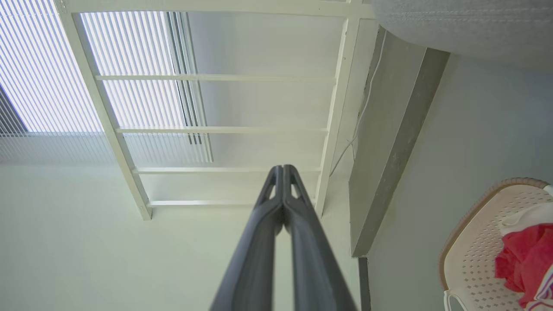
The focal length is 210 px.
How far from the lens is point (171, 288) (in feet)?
3.029

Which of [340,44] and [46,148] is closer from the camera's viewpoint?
[340,44]

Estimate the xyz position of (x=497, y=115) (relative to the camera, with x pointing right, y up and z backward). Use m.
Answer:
(0.462, 0.080, -0.425)

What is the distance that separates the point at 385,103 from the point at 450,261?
0.511 m

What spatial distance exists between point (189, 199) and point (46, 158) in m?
0.783

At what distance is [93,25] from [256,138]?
2.088 ft

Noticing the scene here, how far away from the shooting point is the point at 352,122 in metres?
0.983

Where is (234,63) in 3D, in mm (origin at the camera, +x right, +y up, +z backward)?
(-142, 307, -715)

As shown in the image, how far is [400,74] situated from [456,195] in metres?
0.378

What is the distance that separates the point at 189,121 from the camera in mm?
787

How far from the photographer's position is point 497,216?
1.120 ft

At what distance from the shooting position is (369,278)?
99.6cm

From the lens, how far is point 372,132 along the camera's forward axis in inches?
32.41

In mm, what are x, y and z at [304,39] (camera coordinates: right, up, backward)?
(91, 380, -698)

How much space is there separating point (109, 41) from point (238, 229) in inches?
34.02

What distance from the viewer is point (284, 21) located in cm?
66.8

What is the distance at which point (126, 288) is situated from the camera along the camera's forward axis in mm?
910

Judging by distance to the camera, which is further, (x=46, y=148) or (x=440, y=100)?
(x=46, y=148)

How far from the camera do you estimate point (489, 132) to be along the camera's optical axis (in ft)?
1.456

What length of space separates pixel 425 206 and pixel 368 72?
54.0 cm
